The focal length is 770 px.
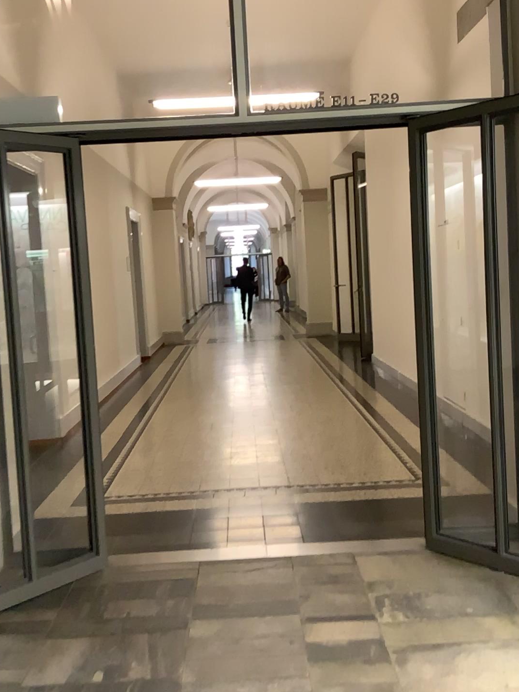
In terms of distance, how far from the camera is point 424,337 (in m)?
3.82

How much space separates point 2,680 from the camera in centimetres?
284

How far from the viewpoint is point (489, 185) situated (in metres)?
3.41

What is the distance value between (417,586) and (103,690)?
4.68ft

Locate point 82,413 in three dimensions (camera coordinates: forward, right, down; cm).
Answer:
(378, -87, 33)

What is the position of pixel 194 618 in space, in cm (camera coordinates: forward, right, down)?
(322, -27, 112)

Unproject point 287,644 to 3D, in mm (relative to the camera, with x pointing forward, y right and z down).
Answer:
(2981, 107, 1133)

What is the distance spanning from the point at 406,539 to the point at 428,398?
2.43ft

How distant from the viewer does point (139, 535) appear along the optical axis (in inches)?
167

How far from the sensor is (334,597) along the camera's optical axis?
11.0ft

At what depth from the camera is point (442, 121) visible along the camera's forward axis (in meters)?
3.52

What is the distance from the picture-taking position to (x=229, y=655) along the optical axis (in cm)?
292

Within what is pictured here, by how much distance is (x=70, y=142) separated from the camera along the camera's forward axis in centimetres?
367

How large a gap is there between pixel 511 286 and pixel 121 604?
2270 millimetres

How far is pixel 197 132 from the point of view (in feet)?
12.3
